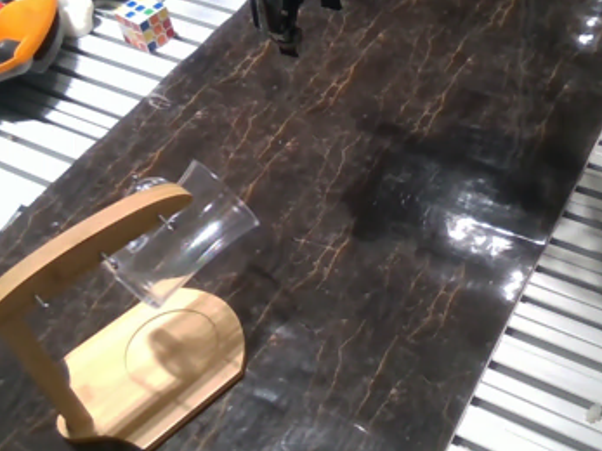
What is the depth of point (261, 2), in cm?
73.2
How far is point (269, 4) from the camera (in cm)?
72.9
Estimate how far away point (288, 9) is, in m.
0.758
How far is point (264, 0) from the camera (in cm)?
72.9
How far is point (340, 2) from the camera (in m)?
0.847
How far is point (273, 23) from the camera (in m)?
0.742
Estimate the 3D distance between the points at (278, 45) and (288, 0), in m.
0.051
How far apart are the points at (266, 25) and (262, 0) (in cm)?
2.7
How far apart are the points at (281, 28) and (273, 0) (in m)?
0.042
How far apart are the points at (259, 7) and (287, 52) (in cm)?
6.4
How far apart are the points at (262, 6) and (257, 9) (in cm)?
1.3
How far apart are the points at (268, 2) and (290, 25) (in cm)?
4.4
